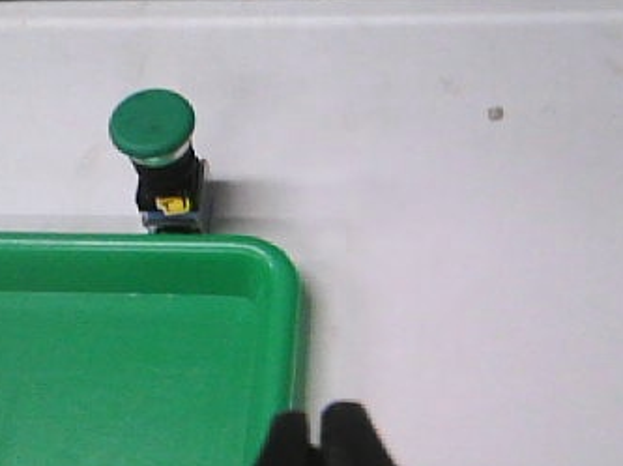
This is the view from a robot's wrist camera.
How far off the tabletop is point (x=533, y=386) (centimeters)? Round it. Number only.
0

